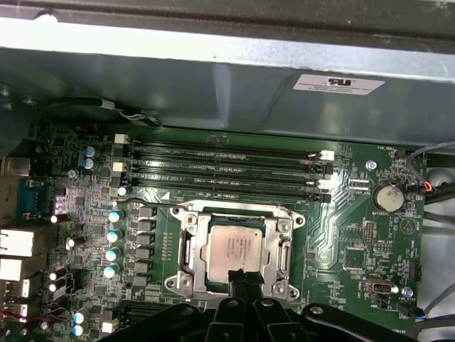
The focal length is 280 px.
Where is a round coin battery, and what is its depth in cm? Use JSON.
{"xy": [389, 197], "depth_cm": 20.9}
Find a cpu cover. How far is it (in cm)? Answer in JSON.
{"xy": [234, 211], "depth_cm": 21.3}
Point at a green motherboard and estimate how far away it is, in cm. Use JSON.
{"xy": [356, 234], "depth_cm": 21.5}
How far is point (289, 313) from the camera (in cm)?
10.7
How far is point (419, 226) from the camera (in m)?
0.215
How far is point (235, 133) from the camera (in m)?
0.215
